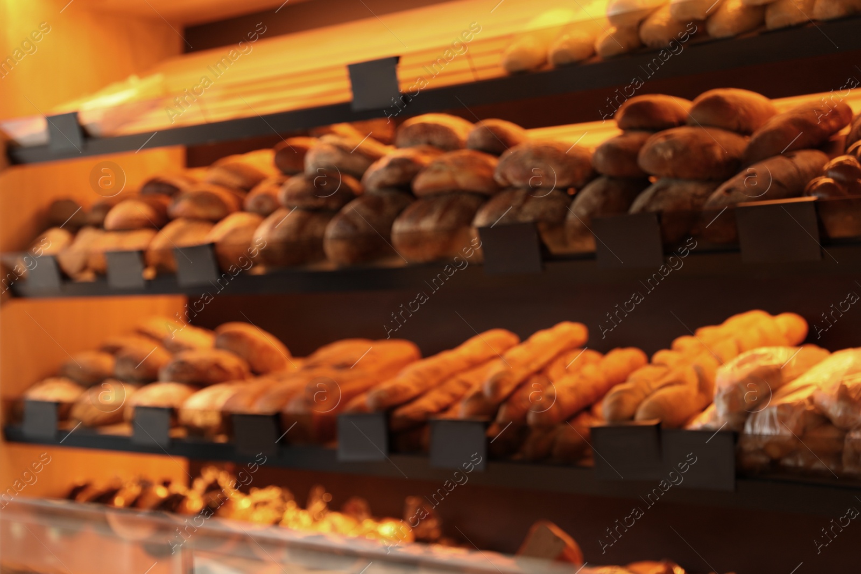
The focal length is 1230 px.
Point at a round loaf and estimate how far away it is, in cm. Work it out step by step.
Pixel: (692, 153)
Opposite edges: (638, 156), (743, 151)
Size in the image = √((743 − 638)² + (156 − 151)²) = 105 px
Real size ≈ 19.3 cm
Distance = focal length × real size ÷ size in the image = 1230 × 19.3 ÷ 105 = 226.1 cm
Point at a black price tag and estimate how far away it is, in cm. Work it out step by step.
Pixel: (778, 231)
Opposite edges: (739, 229), (818, 232)
Size in the image = √((818 − 739)² + (232 − 229)²) = 79 px
Real size ≈ 13.7 cm
Distance = focal length × real size ÷ size in the image = 1230 × 13.7 ÷ 79 = 213.3 cm
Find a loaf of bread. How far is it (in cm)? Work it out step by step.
Pixel: (439, 368)
Opposite edges: (367, 403), (513, 334)
Size in the image = √((513 − 367)² + (403 − 334)²) = 161 px
Real size ≈ 35.1 cm
Distance = focal length × real size ÷ size in the image = 1230 × 35.1 ÷ 161 = 268.2 cm
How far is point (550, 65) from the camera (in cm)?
243.4
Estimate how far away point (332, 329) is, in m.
3.227
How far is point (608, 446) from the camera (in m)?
2.253
